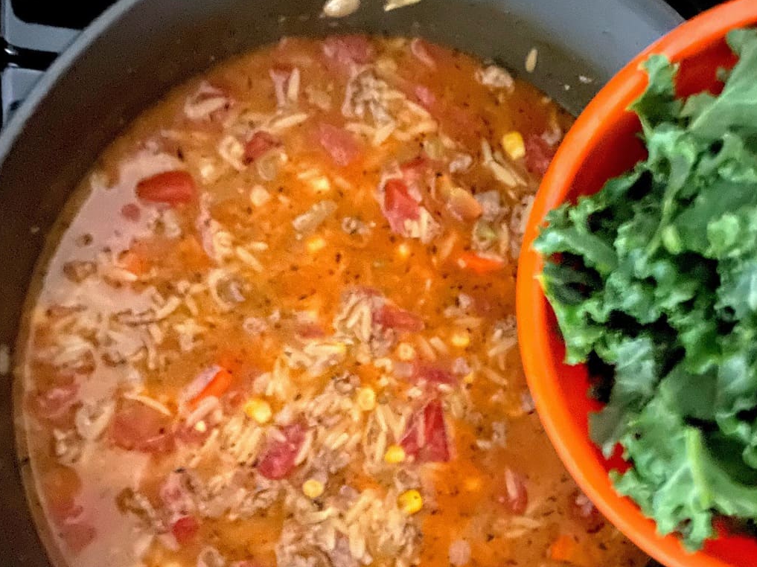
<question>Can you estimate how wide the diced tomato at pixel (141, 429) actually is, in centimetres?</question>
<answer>Probably around 1.6 centimetres.</answer>
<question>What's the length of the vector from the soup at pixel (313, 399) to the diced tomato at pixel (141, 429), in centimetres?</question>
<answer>About 6.1 centimetres.</answer>
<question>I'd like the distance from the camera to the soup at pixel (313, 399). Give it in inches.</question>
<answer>Its depth is about 19.4 inches.</answer>
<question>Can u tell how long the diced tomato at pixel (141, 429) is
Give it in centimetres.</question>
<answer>I'd guess 2.3 centimetres.</answer>
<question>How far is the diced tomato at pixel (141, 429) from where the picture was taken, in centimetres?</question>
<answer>It's about 48.7 centimetres away.</answer>
